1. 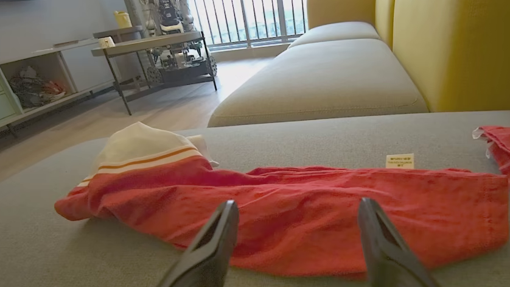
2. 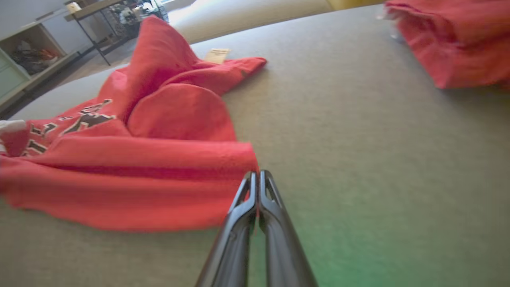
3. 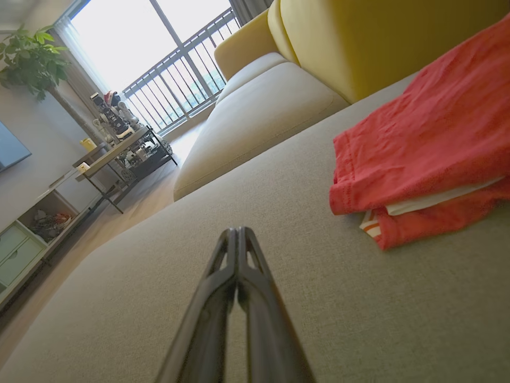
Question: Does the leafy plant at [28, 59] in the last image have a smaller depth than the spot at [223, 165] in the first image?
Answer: no

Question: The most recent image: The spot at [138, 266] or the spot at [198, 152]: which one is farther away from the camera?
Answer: the spot at [198, 152]

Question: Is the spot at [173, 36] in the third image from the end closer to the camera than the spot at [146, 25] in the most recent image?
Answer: yes

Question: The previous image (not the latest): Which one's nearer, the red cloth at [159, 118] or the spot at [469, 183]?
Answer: the spot at [469, 183]

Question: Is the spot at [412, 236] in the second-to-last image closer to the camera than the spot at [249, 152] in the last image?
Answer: yes

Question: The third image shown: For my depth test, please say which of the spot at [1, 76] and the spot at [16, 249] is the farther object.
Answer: the spot at [1, 76]

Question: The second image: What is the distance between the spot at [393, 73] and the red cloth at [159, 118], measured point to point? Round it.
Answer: 0.2 m

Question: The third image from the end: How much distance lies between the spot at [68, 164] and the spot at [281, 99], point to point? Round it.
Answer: 0.5 m

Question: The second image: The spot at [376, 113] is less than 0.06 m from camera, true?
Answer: no

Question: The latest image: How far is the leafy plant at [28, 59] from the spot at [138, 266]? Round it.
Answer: 3.6 m

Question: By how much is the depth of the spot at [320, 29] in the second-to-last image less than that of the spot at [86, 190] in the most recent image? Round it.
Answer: 2.4 m

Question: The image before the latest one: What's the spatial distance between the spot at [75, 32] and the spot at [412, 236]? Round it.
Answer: 3.2 m

